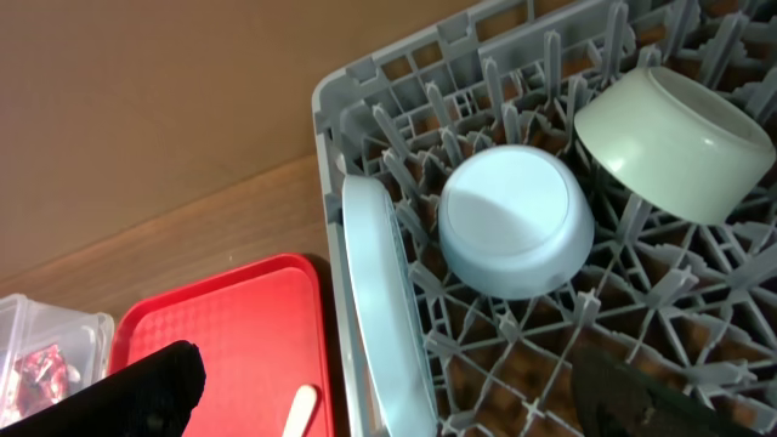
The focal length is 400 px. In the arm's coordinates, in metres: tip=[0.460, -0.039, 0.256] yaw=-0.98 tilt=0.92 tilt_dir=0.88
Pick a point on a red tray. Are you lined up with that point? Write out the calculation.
Red tray: pixel (247, 313)
Spot straight below the gripper: (498, 389)
Offset right in the picture ≈ -0.266 m
Offset up in the picture ≈ 0.079 m
Picture right, in the arm's axes = (cos(yaw), sin(yaw)) = (cos(-0.98), sin(-0.98)) = (0.557, -0.830)
Picture up, in the arm's axes = (-sin(yaw), cos(yaw)) = (0.830, 0.557)
Move = offset right × picture right + offset up × picture up = -0.266 × (0.557, -0.830) + 0.079 × (0.830, 0.557) = (-0.083, 0.265) m
Goal = tip + move = (0.460, -0.039) + (-0.083, 0.265) = (0.377, 0.226) m
Length of the move = √((-0.083)² + 0.265²) = 0.278 m
Lined up (within 0.02 m)? 0.278 ≥ 0.02, so no
